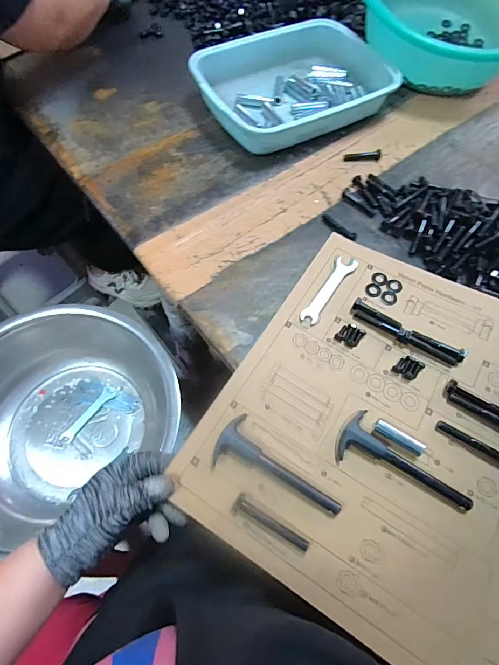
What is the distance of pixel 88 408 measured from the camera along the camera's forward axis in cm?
61.6

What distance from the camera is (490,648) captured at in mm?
302

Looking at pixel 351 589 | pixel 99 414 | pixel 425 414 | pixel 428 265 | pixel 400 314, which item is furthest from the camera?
pixel 99 414

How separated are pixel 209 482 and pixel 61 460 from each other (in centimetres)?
35.6

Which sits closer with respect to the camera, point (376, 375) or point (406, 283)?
point (376, 375)

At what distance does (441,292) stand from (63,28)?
0.736 metres

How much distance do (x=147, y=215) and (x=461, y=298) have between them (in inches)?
17.35

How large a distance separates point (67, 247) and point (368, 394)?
1007 millimetres

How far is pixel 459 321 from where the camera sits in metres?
0.435

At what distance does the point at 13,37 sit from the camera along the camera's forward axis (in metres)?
0.576

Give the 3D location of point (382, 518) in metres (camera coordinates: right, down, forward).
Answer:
(0.126, 0.176, 0.345)

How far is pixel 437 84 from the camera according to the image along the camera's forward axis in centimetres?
67.5

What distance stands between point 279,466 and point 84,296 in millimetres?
1032

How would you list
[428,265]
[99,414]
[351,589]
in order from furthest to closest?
[99,414] > [428,265] > [351,589]

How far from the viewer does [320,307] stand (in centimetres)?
44.1

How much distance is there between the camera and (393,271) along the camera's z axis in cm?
46.7

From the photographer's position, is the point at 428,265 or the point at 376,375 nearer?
the point at 376,375

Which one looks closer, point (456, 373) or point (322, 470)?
point (322, 470)

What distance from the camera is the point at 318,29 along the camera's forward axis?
2.206ft

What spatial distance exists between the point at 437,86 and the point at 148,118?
0.536m

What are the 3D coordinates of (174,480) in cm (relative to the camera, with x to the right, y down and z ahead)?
(-7.1, 14.1, 34.6)

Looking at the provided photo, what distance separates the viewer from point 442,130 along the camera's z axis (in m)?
0.655

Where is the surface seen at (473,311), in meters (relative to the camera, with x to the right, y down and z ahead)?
(0.272, -0.025, 0.441)
